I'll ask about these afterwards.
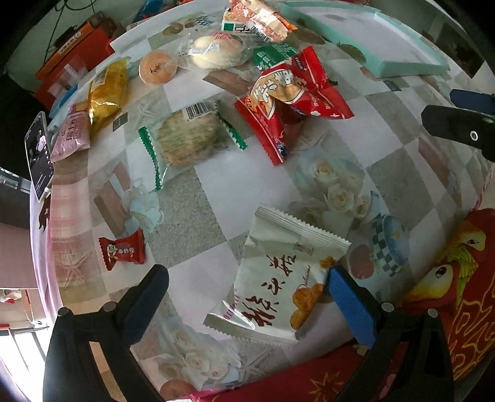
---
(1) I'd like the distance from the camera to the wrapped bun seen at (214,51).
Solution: 14.8 cm
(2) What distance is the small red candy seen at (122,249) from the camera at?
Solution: 15.4 cm
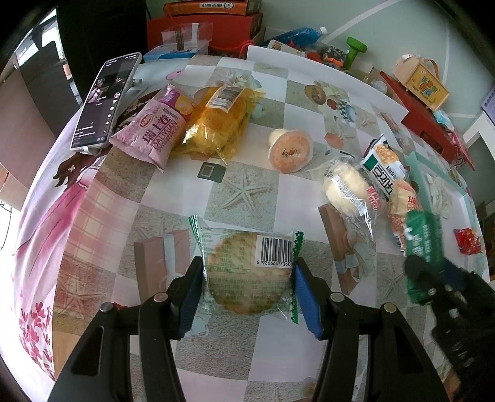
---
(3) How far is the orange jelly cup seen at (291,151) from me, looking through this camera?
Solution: 17.4 cm
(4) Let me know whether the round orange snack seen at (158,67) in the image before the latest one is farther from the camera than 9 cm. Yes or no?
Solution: Yes
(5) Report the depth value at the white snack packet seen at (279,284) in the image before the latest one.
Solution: 11.8 cm
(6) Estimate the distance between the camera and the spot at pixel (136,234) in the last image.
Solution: 14.5 cm
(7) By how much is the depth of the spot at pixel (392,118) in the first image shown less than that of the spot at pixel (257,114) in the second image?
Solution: 8.1 cm
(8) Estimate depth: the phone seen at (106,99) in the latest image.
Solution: 17.0 cm
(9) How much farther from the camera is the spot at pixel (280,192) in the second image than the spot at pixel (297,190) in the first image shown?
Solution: 3.6 cm
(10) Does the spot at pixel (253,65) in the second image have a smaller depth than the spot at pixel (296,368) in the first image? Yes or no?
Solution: No
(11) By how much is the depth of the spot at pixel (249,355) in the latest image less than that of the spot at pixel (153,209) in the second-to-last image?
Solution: 3.9 cm
